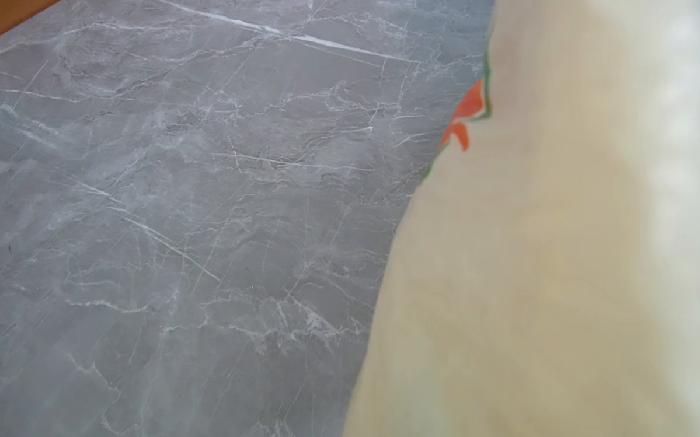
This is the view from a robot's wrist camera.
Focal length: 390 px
**Say the depth of the point at (x=243, y=371). Give it in cm. Digits only.**
31.3

**Say the depth of the point at (x=140, y=238). Give it in cm. Digits only.**
37.6

**Say the depth of the point at (x=379, y=266). Give it in cm. Digits only.**
29.7

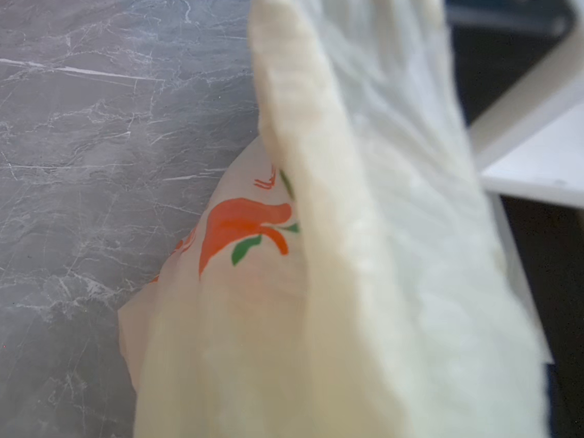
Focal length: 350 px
**Say the depth of the point at (x=293, y=51). Give it in cm. Digits only.**
5.7

**Say the depth of the point at (x=581, y=245). Give it in cm. Digits only.**
10.2

**Say the depth of the point at (x=134, y=228). Give it in cm. Digits only.**
29.5

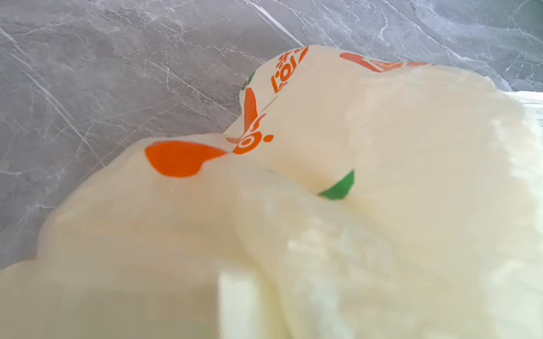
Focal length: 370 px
**Say the depth of the point at (x=227, y=41). Give it in cm. Digits only.**
38.1

**Say the depth of the point at (x=14, y=230). Give it in cm. Digits only.**
30.7

**Say the depth of the point at (x=61, y=30). Give it in cm. Digits only.**
35.2

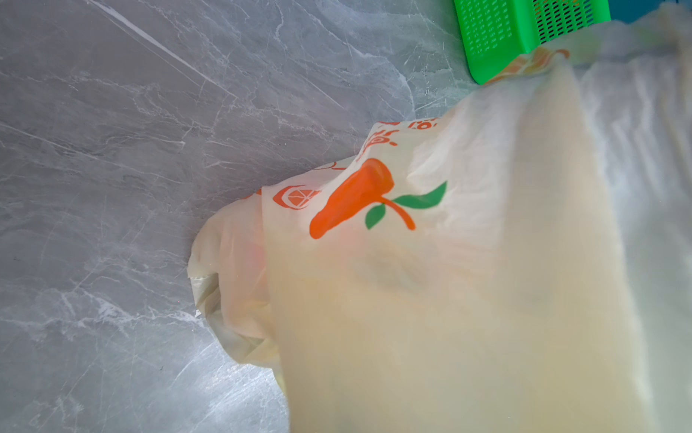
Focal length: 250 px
**Say the depth of the point at (x=119, y=399). Give it in cm. Digits only.**
20.7

**Say the depth of the point at (x=38, y=96). Give it in cm. Digits only.**
18.8

**Say the depth of the point at (x=138, y=261). Give it in cm. Digits only.**
21.6

